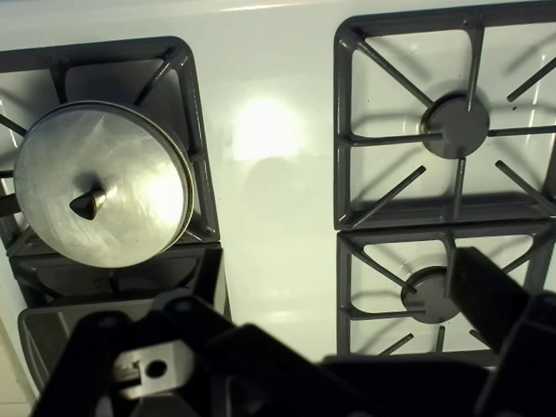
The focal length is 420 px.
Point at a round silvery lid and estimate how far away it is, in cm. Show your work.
Position in the image: (102, 174)
Endpoints: (21, 146), (186, 224)
Span in the image = sqrt((186 - 21)^2 + (224 - 146)^2) = 183 px
Real span ≈ 15.8 cm
Distance = focal length * real span / span in the image = 420 * 15.8 / 183 = 36.3 cm
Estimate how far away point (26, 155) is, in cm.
37.4
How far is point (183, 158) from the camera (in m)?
0.385
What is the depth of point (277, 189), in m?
0.493
